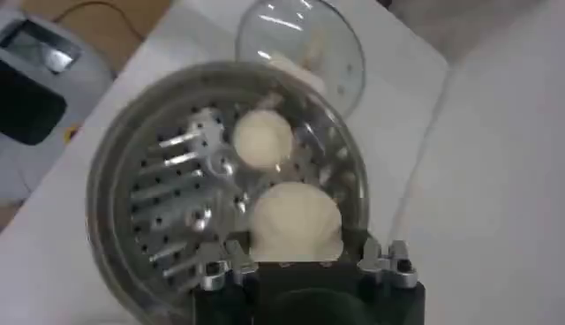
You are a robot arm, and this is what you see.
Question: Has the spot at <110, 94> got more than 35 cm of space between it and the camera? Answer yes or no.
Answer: yes

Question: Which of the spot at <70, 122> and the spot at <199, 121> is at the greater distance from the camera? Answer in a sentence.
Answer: The spot at <70, 122> is the more distant one.

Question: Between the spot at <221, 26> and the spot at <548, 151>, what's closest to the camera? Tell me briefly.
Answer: Should be the spot at <548, 151>.

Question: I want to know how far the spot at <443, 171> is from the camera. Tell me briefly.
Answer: 57.3 cm from the camera.

